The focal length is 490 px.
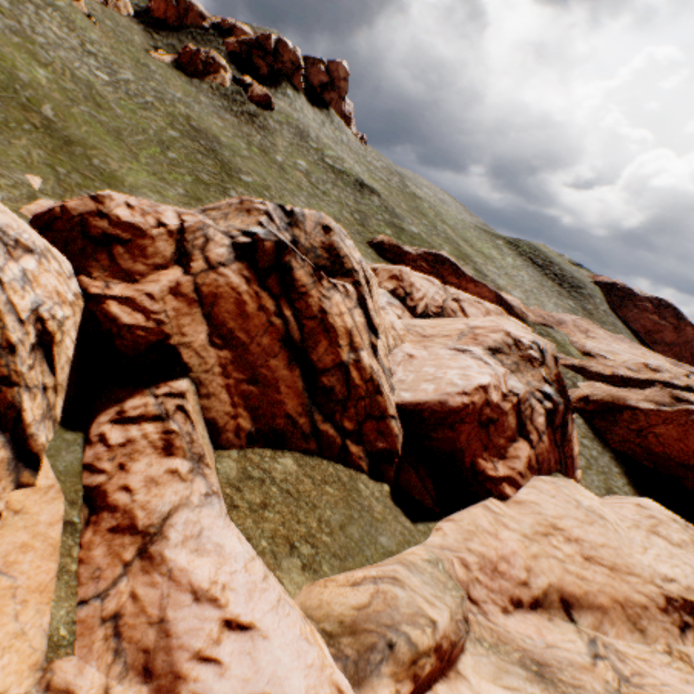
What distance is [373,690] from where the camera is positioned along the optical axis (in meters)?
11.7

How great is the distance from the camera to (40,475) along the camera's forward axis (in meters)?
12.9

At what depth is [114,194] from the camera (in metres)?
18.1

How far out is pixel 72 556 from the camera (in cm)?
1199

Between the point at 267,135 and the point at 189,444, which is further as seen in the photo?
the point at 267,135

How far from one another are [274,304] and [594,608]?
55.6 ft

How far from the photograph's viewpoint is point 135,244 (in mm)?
17910

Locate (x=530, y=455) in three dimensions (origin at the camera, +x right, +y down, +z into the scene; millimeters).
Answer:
(8885, 5278, 25056)

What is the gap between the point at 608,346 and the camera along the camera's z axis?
5658 cm

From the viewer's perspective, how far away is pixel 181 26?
204ft

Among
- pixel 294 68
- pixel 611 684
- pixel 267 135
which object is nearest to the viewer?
pixel 611 684

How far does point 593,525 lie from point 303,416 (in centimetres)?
1397

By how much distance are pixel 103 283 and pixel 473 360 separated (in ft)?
59.4

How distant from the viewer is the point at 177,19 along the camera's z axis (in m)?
61.8

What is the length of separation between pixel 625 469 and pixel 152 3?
77251 millimetres

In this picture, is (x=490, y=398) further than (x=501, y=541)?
Yes

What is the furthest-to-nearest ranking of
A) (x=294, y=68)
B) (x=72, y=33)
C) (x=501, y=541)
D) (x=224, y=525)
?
1. (x=294, y=68)
2. (x=72, y=33)
3. (x=501, y=541)
4. (x=224, y=525)

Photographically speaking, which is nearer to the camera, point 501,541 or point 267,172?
point 501,541

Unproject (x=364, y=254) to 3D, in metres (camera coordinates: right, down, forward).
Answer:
(1.43, -8.35, 44.09)

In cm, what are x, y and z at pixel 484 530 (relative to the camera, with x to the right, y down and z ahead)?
(545, 738, 2049)

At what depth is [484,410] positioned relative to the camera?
23396 mm

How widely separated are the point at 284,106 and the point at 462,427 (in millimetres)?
52548

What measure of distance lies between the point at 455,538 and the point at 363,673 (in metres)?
8.98
